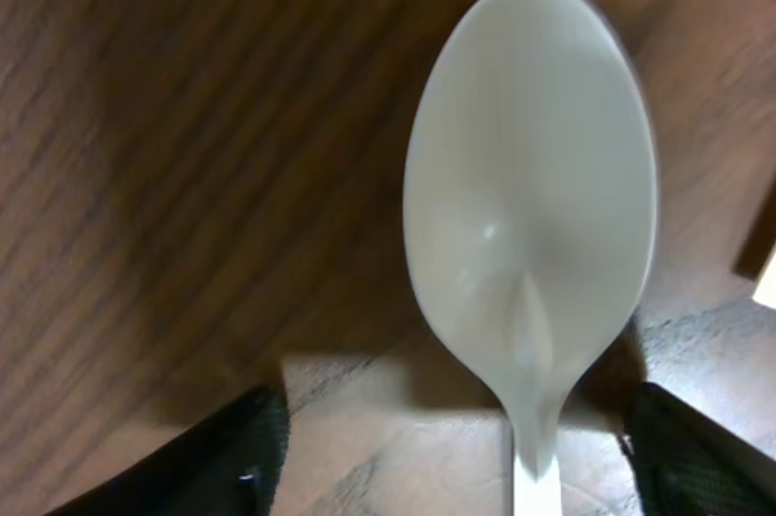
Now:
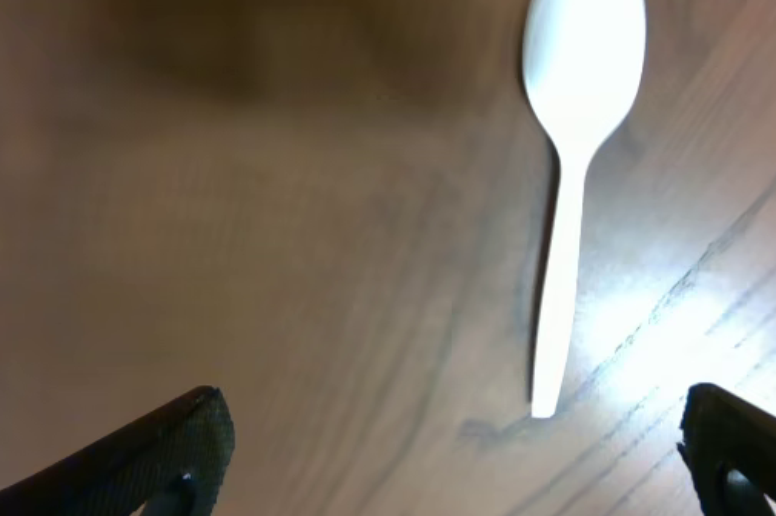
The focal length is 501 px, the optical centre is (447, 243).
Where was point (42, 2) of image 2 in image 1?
out of view
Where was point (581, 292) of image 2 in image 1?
out of view
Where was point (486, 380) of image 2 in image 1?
[695, 183]
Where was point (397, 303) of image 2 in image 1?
out of view
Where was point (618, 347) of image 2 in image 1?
out of view
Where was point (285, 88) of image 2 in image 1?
out of view
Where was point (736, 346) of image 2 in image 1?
out of view
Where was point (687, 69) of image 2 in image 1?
out of view
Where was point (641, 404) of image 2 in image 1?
out of view
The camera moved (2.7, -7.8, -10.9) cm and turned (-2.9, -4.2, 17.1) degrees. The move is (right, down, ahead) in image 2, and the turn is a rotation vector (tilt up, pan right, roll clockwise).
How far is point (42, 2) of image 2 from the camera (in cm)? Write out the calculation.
Match in image 1: out of view, so can't triangulate
Depth by eye ≈ 14.2 cm
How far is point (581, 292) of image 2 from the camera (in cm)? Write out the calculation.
Match in image 1: out of view, so can't triangulate
Depth by eye ≈ 17.5 cm
